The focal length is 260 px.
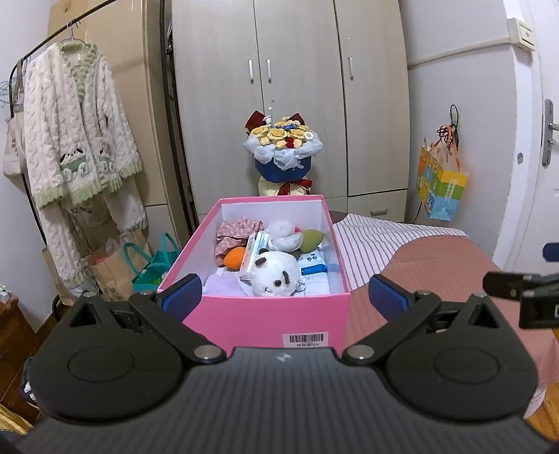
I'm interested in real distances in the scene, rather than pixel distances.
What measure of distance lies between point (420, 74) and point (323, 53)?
476mm

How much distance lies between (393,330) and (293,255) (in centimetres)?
38.3

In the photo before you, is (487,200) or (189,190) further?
(189,190)

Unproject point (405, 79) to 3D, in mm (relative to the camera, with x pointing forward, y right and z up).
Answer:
(1022, 585, 647)

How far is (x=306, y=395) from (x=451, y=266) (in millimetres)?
494

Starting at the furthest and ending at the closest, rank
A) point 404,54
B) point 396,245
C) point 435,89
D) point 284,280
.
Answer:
point 404,54 > point 435,89 > point 396,245 > point 284,280

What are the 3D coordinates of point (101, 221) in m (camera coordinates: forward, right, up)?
(1.173, -0.987, -0.033)

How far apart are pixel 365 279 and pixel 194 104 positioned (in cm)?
93.7

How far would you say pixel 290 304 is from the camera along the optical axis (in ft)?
0.791

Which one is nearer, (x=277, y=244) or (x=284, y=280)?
(x=284, y=280)

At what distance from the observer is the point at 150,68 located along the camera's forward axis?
97.8 centimetres

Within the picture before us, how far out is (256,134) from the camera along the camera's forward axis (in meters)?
0.844

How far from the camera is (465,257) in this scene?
17.35 inches

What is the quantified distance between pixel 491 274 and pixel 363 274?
307 mm

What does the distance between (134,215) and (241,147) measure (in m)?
0.636

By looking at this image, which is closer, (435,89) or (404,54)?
(435,89)

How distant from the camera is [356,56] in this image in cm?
96.2

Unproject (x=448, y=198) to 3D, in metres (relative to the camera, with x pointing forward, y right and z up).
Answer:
(0.796, 0.596, 0.060)

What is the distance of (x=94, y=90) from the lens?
0.775 m

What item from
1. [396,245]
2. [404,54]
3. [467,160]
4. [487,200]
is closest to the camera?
[396,245]

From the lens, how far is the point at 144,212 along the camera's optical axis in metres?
1.212

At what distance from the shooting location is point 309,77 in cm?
98.4

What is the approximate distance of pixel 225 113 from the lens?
1.002 m
